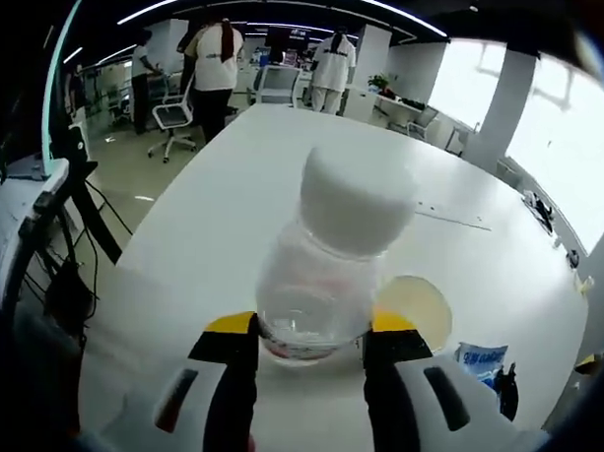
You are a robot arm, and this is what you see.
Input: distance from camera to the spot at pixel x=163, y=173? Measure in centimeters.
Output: 153.8
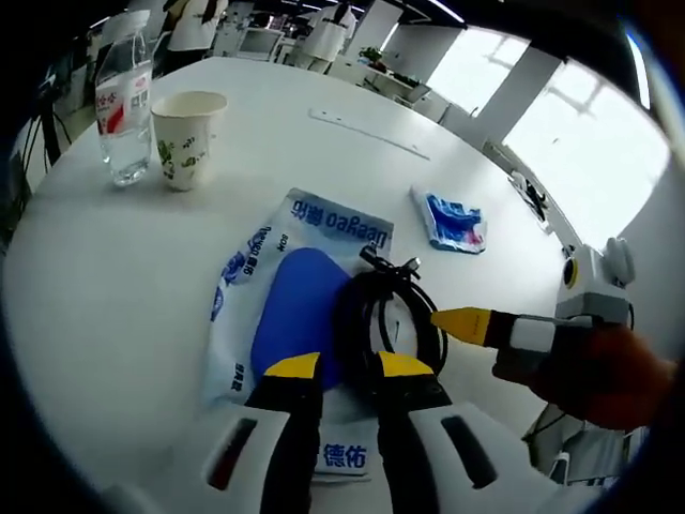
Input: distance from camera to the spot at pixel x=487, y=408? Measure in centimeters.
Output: 16.1
